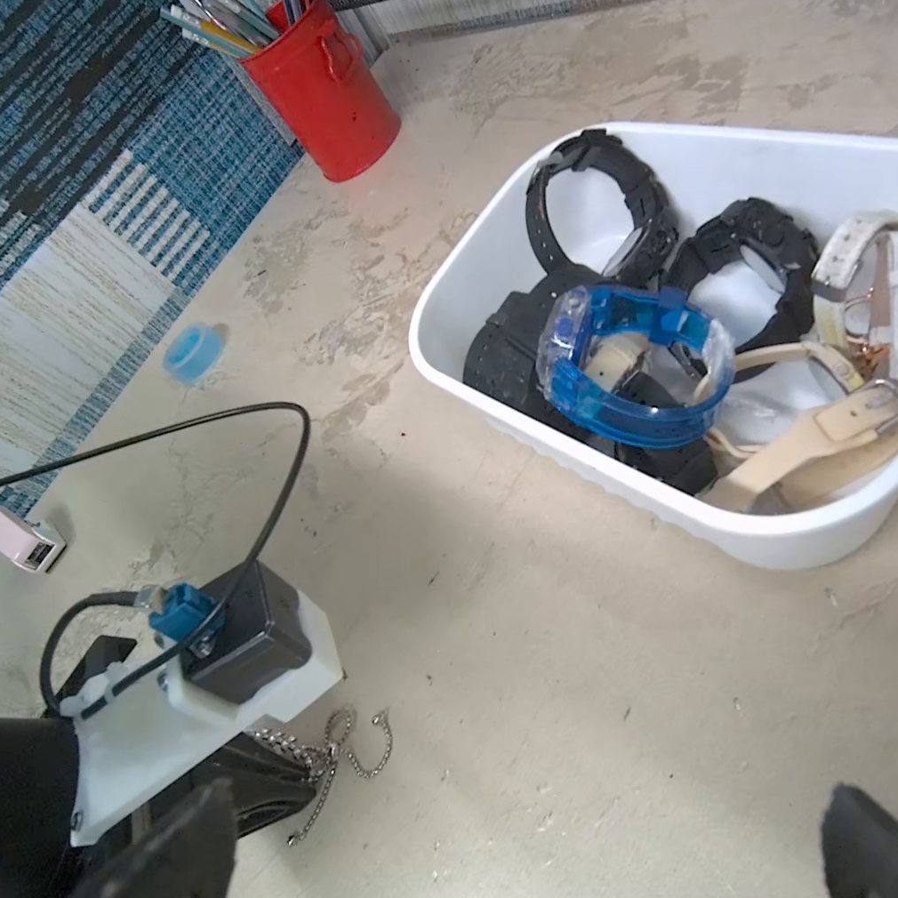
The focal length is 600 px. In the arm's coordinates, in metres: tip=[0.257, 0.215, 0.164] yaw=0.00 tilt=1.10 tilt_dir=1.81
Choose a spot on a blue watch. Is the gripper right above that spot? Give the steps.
Blue watch: pixel (638, 364)
Spot straight below the gripper: (715, 877)
Gap right in the picture ≈ 0.005 m (measured parallel to the ground, though from here the point appears left of the landing spot)
Gap up in the picture ≈ 0.180 m
Picture right, in the arm's axes = (cos(yaw), sin(yaw)) = (cos(0.00), sin(0.00)) = (1.000, 0.000)
Picture up, in the arm's axes = (-sin(yaw), cos(yaw)) = (0.000, 1.000)
Move = gap right × picture right + gap up × picture up = 0.005 × (1.000, 0.000) + 0.180 × (0.000, 1.000) = (0.005, 0.180) m
Target = tip + move = (0.257, 0.215) + (0.005, 0.180) = (0.262, 0.395) m
Length of the move = √(0.005² + 0.180²) = 0.180 m
Lined up (within 0.02 m)? 0.180 ≥ 0.02, so no
